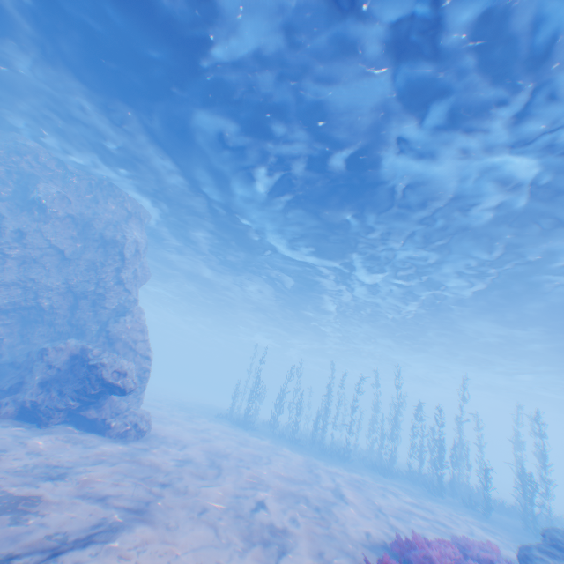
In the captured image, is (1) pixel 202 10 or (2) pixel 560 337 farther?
(2) pixel 560 337

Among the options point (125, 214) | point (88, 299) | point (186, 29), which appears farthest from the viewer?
point (125, 214)

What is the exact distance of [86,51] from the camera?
33.9ft

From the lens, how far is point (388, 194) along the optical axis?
42.3 feet

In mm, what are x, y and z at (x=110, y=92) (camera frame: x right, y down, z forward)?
(-7123, -7855, 11719)

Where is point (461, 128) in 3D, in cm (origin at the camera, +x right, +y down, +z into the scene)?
(599, -513, 941)

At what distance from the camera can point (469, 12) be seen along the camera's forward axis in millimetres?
6895

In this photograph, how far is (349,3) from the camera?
23.9ft

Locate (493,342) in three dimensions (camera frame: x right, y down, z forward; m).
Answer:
(19.49, 5.58, 26.05)

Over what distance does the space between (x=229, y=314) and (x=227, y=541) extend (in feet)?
123

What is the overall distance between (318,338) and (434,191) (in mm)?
33149

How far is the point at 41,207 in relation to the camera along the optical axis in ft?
49.0

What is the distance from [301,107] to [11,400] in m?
15.1

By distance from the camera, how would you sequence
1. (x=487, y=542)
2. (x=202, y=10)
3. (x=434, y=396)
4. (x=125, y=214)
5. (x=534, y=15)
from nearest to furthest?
(x=534, y=15)
(x=202, y=10)
(x=487, y=542)
(x=125, y=214)
(x=434, y=396)

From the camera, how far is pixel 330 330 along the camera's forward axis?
36844 millimetres

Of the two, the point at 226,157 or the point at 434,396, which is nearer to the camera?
the point at 226,157

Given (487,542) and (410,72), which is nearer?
(410,72)

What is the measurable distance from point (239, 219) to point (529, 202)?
47.2 ft

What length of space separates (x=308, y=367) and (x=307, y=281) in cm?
5678

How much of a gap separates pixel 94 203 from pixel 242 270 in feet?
39.7

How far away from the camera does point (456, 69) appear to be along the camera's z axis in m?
7.98

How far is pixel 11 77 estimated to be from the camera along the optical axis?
12.3 meters

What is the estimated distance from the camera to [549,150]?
30.6ft
